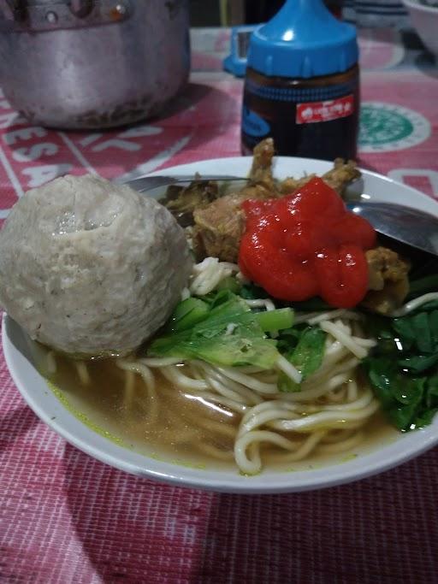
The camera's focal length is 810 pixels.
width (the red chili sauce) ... 5.9 centimeters.
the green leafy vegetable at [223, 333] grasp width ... 3.4 centimeters.
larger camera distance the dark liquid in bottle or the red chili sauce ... The dark liquid in bottle.
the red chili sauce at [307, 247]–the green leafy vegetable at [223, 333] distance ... 5.5 centimeters.
